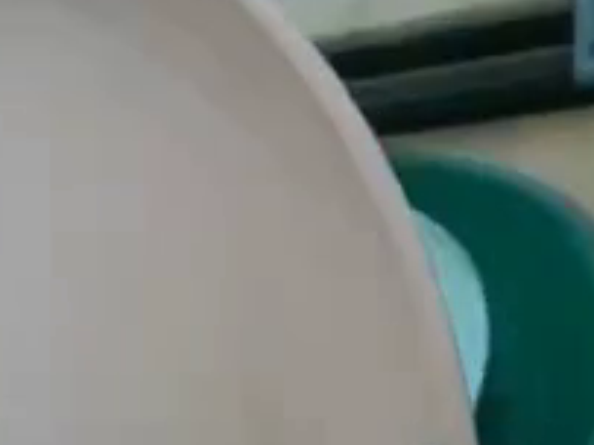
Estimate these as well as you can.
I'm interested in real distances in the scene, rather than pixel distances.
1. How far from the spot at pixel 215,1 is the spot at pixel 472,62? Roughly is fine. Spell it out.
four hundred fifteen millimetres
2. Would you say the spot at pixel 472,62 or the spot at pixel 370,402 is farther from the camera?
the spot at pixel 472,62
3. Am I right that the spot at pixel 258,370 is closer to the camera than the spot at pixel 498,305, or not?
yep
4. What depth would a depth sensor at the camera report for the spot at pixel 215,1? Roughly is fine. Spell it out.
one hundred twenty-two millimetres
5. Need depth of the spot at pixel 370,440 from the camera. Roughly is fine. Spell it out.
one hundred thirteen millimetres
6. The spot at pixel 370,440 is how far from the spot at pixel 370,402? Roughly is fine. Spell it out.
five millimetres
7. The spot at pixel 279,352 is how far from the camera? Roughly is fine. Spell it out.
one hundred twenty-five millimetres
